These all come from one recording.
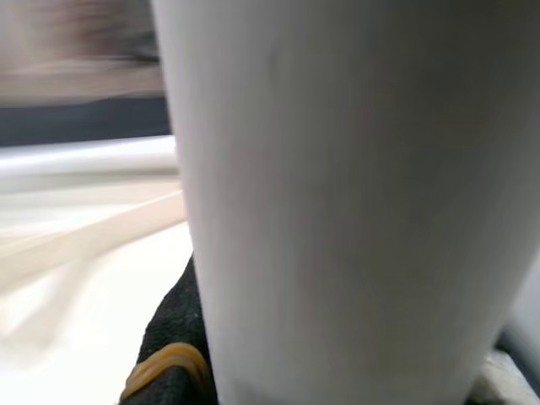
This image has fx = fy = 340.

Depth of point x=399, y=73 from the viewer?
38 millimetres
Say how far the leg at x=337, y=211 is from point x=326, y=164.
7 millimetres
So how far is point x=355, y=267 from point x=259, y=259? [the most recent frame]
14 millimetres
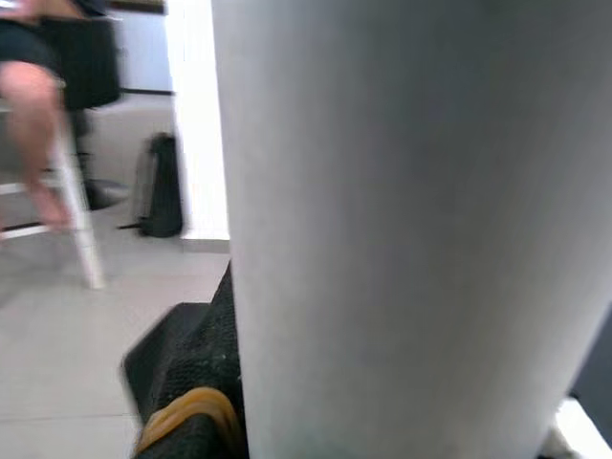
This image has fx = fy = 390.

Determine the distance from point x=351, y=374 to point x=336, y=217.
24 millimetres
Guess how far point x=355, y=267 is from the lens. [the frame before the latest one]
49 millimetres
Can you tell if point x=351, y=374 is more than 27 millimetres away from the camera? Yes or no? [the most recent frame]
yes
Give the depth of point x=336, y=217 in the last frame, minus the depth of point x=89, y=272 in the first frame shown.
-253 millimetres
